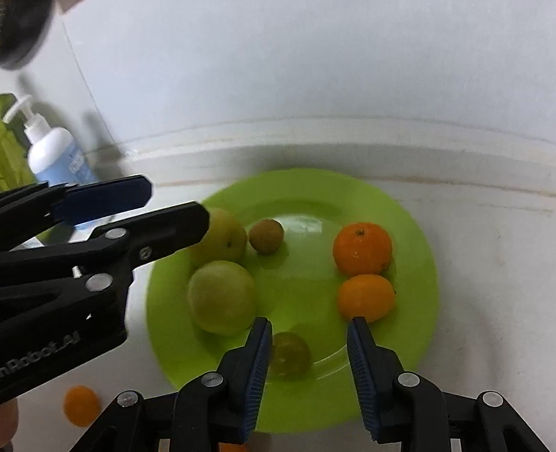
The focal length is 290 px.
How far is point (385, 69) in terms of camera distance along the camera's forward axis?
0.677ft

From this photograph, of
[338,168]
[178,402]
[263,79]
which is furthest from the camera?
[338,168]

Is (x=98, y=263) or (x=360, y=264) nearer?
(x=98, y=263)

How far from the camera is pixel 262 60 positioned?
0.727 feet

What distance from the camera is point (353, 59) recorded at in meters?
0.207

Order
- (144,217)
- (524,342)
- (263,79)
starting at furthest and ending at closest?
(263,79) → (524,342) → (144,217)

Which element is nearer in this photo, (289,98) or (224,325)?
(224,325)

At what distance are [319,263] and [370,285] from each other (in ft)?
0.189

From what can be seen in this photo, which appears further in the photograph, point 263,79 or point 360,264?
point 263,79

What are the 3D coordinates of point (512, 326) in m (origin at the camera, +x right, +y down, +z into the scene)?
(0.177, 0.074, 0.156)

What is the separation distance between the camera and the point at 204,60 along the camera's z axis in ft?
0.743

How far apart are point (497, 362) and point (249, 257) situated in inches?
8.30

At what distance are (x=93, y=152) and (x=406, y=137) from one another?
0.381m

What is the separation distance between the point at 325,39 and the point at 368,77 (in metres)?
0.050

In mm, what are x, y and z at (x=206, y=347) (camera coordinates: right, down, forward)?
(-51, 84, 185)

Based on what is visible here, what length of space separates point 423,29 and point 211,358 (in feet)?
0.964

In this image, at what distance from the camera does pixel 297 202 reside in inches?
10.19

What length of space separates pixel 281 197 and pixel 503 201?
23.1 cm

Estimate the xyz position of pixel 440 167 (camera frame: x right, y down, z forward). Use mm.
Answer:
(159, -61, 250)

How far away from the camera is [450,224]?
0.229 m

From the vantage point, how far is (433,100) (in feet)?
0.706

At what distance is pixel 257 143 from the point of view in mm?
277

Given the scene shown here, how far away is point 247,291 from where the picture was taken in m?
0.176
